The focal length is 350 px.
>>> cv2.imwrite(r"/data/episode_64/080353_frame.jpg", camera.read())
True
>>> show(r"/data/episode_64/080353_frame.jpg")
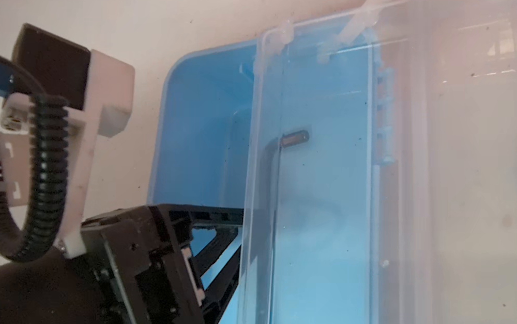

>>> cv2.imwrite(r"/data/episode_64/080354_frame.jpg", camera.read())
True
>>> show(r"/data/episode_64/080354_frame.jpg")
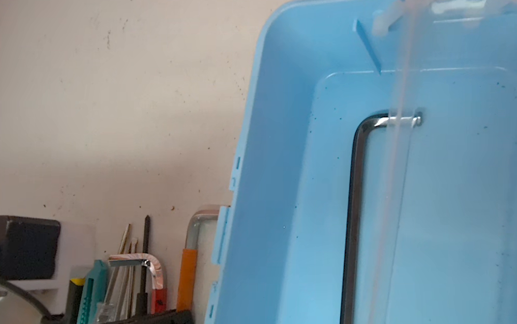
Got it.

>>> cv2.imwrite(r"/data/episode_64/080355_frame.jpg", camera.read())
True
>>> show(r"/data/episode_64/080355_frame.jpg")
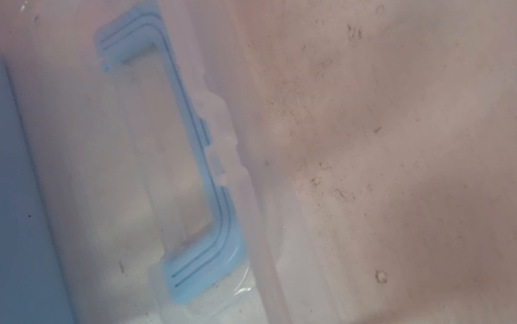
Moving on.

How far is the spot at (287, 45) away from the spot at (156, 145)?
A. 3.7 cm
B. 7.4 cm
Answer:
B. 7.4 cm
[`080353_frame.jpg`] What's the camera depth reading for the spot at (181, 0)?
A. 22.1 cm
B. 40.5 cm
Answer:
B. 40.5 cm
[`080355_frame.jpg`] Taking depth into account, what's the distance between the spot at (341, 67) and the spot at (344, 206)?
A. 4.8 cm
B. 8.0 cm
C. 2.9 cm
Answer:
A. 4.8 cm
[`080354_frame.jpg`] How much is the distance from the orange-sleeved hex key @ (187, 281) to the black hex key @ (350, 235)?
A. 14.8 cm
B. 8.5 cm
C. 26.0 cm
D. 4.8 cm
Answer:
A. 14.8 cm
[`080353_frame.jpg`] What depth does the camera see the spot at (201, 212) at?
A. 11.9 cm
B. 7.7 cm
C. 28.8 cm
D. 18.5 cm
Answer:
D. 18.5 cm
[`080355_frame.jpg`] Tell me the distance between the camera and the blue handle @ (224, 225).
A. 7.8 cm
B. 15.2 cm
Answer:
B. 15.2 cm
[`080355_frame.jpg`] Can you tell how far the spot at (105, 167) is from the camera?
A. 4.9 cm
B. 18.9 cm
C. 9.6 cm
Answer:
B. 18.9 cm
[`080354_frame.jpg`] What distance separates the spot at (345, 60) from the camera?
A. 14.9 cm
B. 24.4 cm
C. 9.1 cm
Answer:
B. 24.4 cm
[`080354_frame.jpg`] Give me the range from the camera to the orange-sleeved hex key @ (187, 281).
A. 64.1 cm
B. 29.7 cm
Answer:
B. 29.7 cm
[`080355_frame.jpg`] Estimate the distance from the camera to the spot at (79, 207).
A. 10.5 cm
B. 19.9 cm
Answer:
B. 19.9 cm
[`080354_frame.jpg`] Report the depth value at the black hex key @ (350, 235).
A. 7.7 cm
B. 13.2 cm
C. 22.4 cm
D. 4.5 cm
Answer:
C. 22.4 cm
